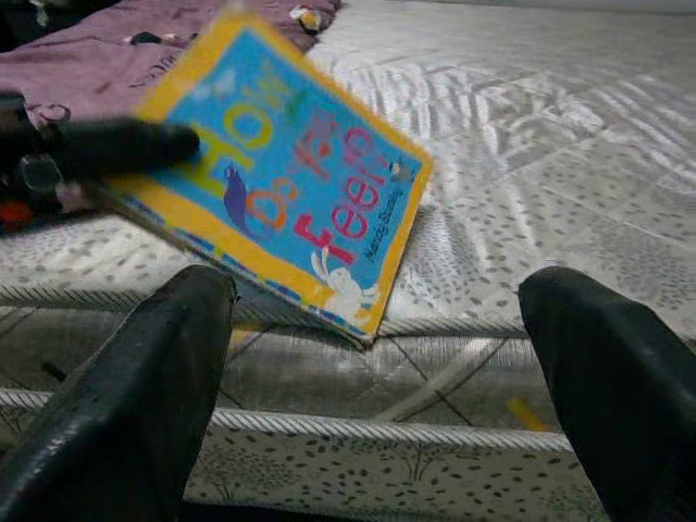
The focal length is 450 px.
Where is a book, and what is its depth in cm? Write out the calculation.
Location: (300, 190)
Edge pixels: (149, 93), (408, 233)
Apparent span = sqrt((408 - 149)^2 + (233 - 93)^2) = 294 px
Real span ≈ 19.1 cm
Distance = focal length * real span / apparent span = 450 * 19.1 / 294 = 29.2 cm
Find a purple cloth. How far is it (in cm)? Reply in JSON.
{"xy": [81, 71], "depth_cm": 59.6}
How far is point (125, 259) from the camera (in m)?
0.32
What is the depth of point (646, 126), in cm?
55.3
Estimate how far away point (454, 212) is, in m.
0.38
